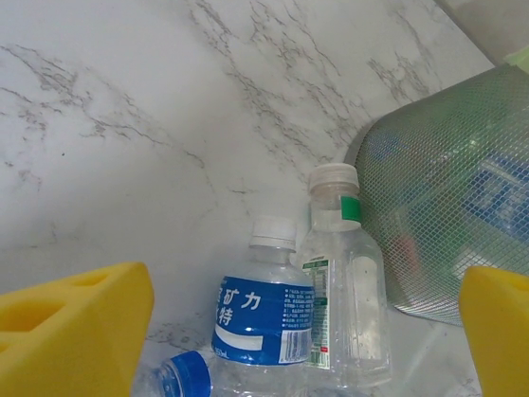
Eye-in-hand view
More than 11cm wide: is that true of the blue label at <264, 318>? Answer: No.
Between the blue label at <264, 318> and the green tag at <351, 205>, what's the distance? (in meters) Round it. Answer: approx 0.11m
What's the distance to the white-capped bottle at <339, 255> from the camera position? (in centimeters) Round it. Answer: Somewhere near 27cm.
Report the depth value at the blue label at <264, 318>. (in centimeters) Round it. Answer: 21cm or so.
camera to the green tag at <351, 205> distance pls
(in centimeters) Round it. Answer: I'd say 29cm.
